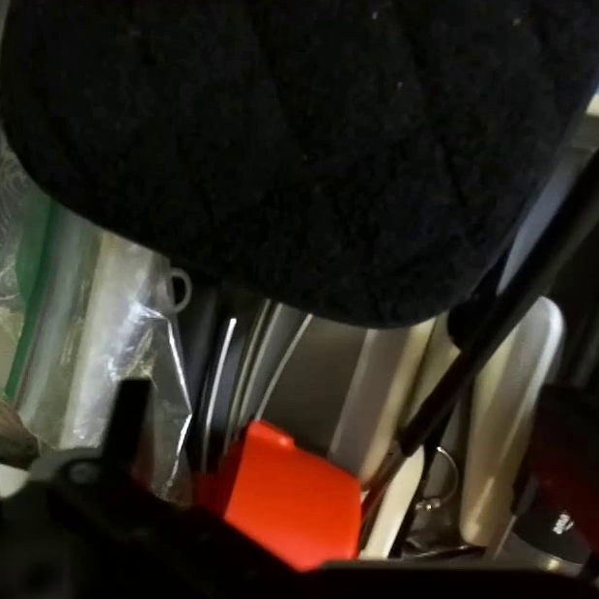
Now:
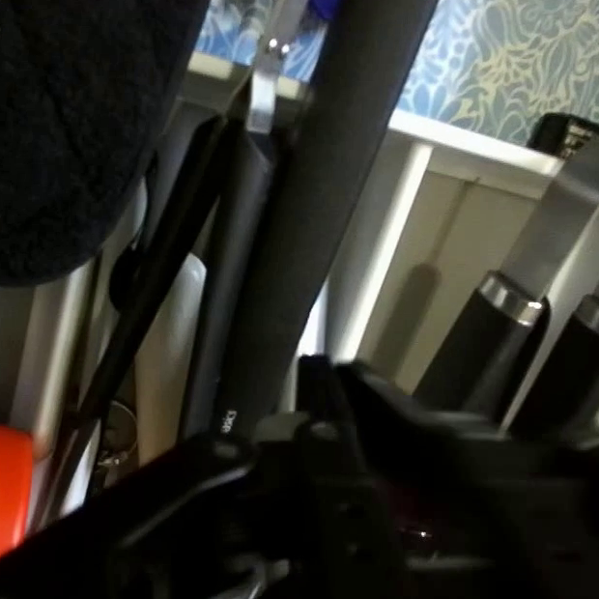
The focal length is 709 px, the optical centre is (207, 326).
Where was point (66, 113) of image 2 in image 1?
[456, 162]
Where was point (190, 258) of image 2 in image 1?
[546, 304]
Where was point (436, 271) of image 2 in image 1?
out of view
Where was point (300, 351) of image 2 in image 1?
out of view
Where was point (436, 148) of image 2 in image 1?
out of view
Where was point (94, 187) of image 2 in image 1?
[474, 235]
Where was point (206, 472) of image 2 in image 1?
on the gripper
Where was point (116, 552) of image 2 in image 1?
on the gripper
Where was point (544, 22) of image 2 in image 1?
out of view
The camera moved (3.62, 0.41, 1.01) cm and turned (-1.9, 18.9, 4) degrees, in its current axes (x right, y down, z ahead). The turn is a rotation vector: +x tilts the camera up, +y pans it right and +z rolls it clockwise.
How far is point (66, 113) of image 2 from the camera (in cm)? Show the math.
In image 1: (456, 162)
Lens distortion: small
Corrected for the turn = (456, 162) rotated by (1.9, -18.9, -4) degrees = (202, 138)
Disparity in x = 202 − 66 = 136 px
Pixels from centre = 202 − 207 = -5 px
Depth = (focal length × move right − pixels from centre × move ahead) / disparity = (709 × 3.62 − (-5) × 1.01) / 136 = (2566.58 − (-5.05)) / 136 = 2571.63 / 136 = 18.9 cm
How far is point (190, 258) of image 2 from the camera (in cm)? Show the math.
In image 1: (546, 304)
Lens distortion: small
Corrected for the turn = (546, 304) rotated by (1.9, -18.9, -4) degrees = (287, 270)
Disparity in x = 287 − 190 = 97 px
Pixels from centre = 287 − 207 = 80 px
Depth = (focal length × move right − pixels from centre × move ahead) / disparity = (709 × 3.62 − 80 × 1.01) / 97 = (2566.58 − 80.8) / 97 = 2485.78 / 97 = 25.6 cm
